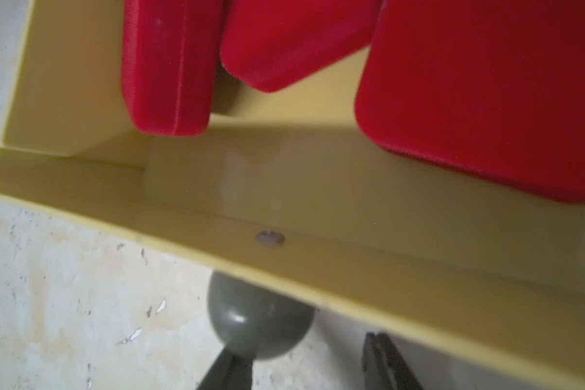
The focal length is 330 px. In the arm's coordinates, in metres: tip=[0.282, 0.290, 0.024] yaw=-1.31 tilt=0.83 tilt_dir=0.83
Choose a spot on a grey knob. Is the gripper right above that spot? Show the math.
Grey knob: pixel (260, 324)
Spot straight below the gripper: (330, 328)
Gap right in the image: about 0.003 m
Gap up in the image: about 0.011 m
Image right, in the arm's axes = (cos(yaw), sin(yaw)) = (cos(-1.31), sin(-1.31)) = (0.258, -0.966)
Image up, in the arm's axes = (-sin(yaw), cos(yaw)) = (0.966, 0.258)
Move = gap right * image right + gap up * image up = 0.003 * (0.258, -0.966) + 0.011 * (0.966, 0.258) = (0.011, 0.000) m
New position = tip + move = (0.282, 0.290) + (0.011, 0.000) = (0.293, 0.290) m
Distance to move = sqrt(0.011^2 + 0.000^2) = 0.011 m
Lined up (within 0.02 m)? 0.011 < 0.02, so yes
